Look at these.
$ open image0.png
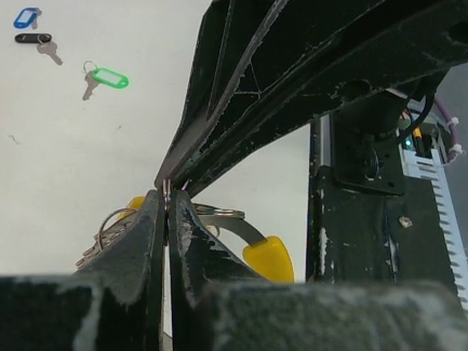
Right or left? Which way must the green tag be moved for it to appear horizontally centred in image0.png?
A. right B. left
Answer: A
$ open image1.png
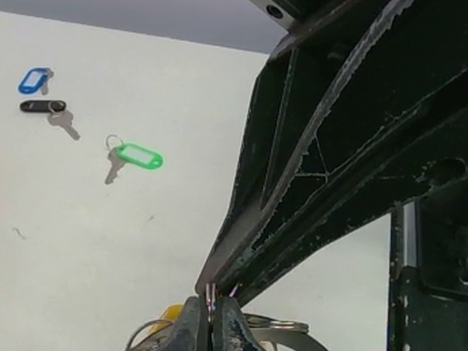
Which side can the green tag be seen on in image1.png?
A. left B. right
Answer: A
